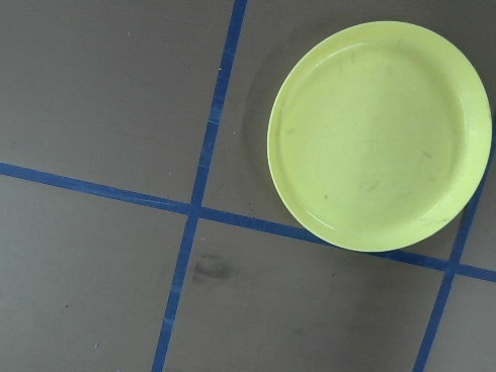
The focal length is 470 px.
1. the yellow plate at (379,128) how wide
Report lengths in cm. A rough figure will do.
18 cm.
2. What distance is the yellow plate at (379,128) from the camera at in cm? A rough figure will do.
40 cm.
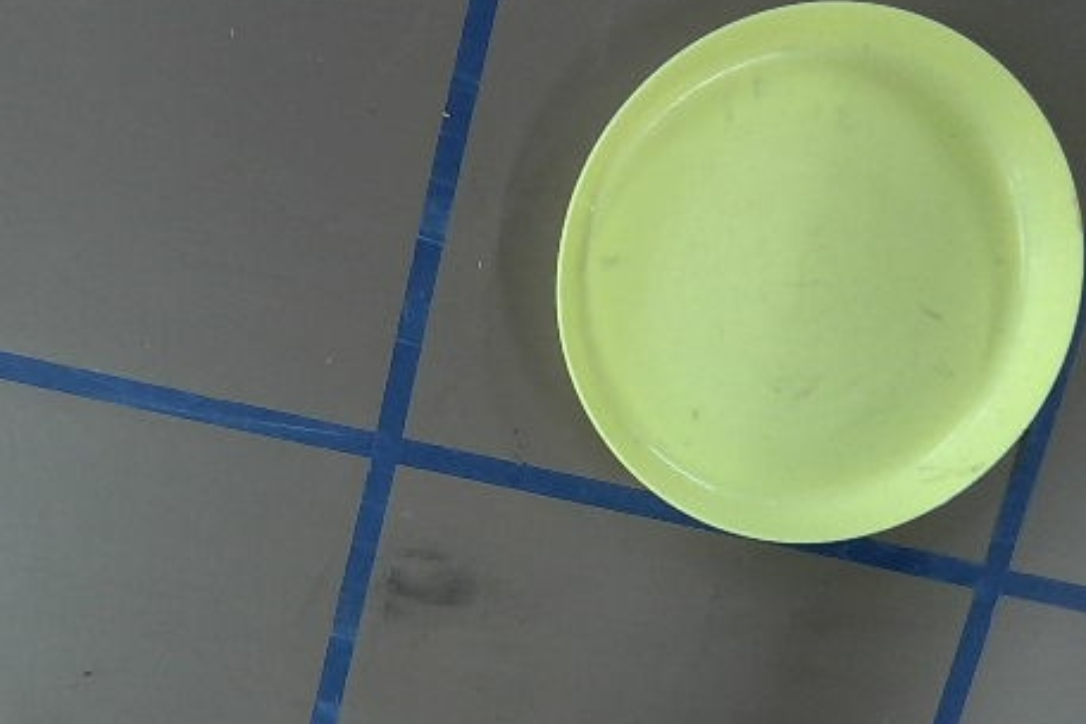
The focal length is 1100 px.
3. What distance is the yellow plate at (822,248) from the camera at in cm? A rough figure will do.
40 cm.
